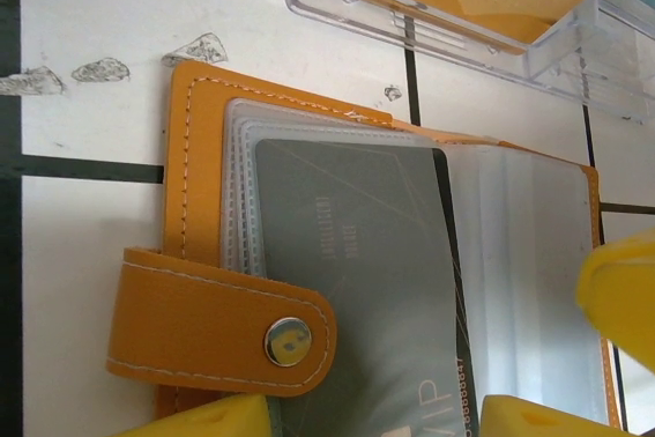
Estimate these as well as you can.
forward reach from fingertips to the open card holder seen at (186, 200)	19 mm
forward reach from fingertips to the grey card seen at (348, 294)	22 mm
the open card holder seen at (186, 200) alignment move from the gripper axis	left 38 mm, up 40 mm
